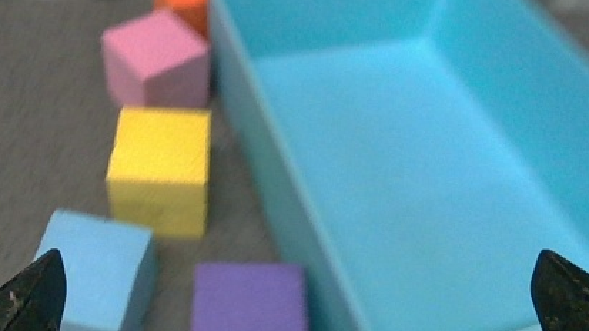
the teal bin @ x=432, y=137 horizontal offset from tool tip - 5.7 inches to the right
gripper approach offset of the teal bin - 12.6 inches
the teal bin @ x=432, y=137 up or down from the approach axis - down
